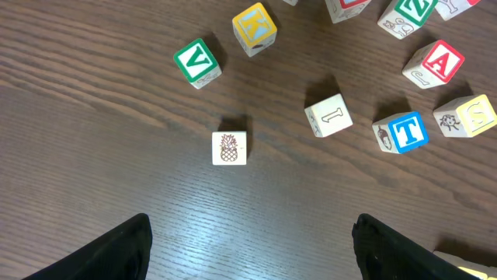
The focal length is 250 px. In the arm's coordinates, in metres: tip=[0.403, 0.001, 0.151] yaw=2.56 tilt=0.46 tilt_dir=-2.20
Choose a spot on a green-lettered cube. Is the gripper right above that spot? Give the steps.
Green-lettered cube: at (197, 63)
Going straight down, the gripper lands at: (245, 173)
Gap right in the image ≈ -0.043 m
Gap up in the image ≈ 0.102 m
Image right, in the arm's axes = (cos(yaw), sin(yaw)) = (cos(2.56), sin(2.56)) = (-0.836, 0.549)
Image up, in the arm's axes = (-sin(yaw), cos(yaw)) = (-0.549, -0.836)
Move = gap right · image right + gap up · image up = -0.043 · (-0.836, 0.549) + 0.102 · (-0.549, -0.836) = (-0.020, -0.109) m
Target = tip + move = (0.403, 0.001) + (-0.020, -0.109) = (0.383, -0.108) m
Length of the move = √((-0.020)² + (-0.109)²) = 0.111 m
Lined up (within 0.02 m)? 0.111 ≥ 0.02, so no
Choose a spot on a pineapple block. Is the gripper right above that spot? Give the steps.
Pineapple block: at (228, 140)
Going straight down, the gripper lands at: (245, 173)
Gap right in the image ≈ -0.015 m
Gap up in the image ≈ 0.034 m
Image right, in the arm's axes = (cos(yaw), sin(yaw)) = (cos(2.56), sin(2.56)) = (-0.836, 0.549)
Image up, in the arm's axes = (-sin(yaw), cos(yaw)) = (-0.549, -0.836)
Move = gap right · image right + gap up · image up = -0.015 · (-0.836, 0.549) + 0.034 · (-0.549, -0.836) = (-0.006, -0.037) m
Target = tip + move = (0.403, 0.001) + (-0.006, -0.037) = (0.397, -0.036) m
Length of the move = √((-0.006)² + (-0.037)²) = 0.037 m
Lined up (within 0.02 m)? 0.037 ≥ 0.02, so no
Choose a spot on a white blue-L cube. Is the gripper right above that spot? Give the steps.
White blue-L cube: at (401, 133)
Going straight down, the gripper lands at: (245, 173)
Gap right in the image ≈ 0.138 m
Gap up in the image ≈ 0.041 m
Image right, in the arm's axes = (cos(yaw), sin(yaw)) = (cos(2.56), sin(2.56)) = (-0.836, 0.549)
Image up, in the arm's axes = (-sin(yaw), cos(yaw)) = (-0.549, -0.836)
Move = gap right · image right + gap up · image up = 0.138 · (-0.836, 0.549) + 0.041 · (-0.549, -0.836) = (-0.138, 0.041) m
Target = tip + move = (0.403, 0.001) + (-0.138, 0.041) = (0.265, 0.042) m
Length of the move = √((-0.138)² + 0.041²) = 0.144 m
Lined up (within 0.02 m)? 0.144 ≥ 0.02, so no
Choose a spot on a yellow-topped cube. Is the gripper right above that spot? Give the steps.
Yellow-topped cube: at (254, 27)
Going straight down, the gripper lands at: (245, 173)
Gap right in the image ≈ 0.007 m
Gap up in the image ≈ 0.134 m
Image right, in the arm's axes = (cos(yaw), sin(yaw)) = (cos(2.56), sin(2.56)) = (-0.836, 0.549)
Image up, in the arm's axes = (-sin(yaw), cos(yaw)) = (-0.549, -0.836)
Move = gap right · image right + gap up · image up = 0.007 · (-0.836, 0.549) + 0.134 · (-0.549, -0.836) = (-0.079, -0.108) m
Target = tip + move = (0.403, 0.001) + (-0.079, -0.108) = (0.324, -0.107) m
Length of the move = √((-0.079)² + (-0.108)²) = 0.134 m
Lined up (within 0.02 m)? 0.134 ≥ 0.02, so no
